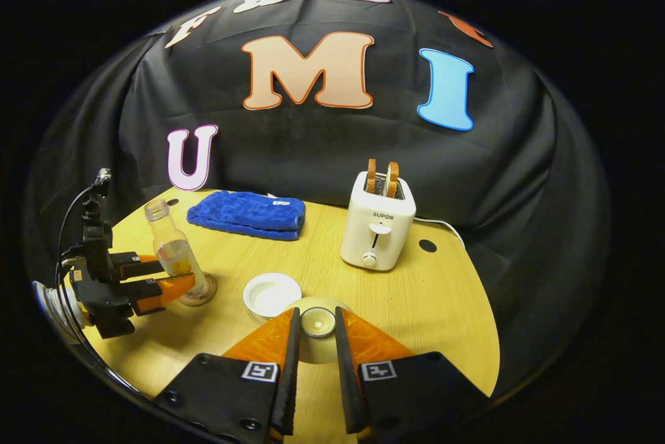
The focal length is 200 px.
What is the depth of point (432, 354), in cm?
6.2
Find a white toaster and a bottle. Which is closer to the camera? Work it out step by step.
White toaster: at (382, 214), depth: about 32.1 cm
Bottle: at (171, 242), depth: about 22.5 cm
Depths: 22.5 < 32.1
Closer: bottle
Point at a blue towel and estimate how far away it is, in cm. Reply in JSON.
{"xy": [242, 213], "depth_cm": 51.1}
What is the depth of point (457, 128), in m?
0.367
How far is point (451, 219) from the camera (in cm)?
50.9
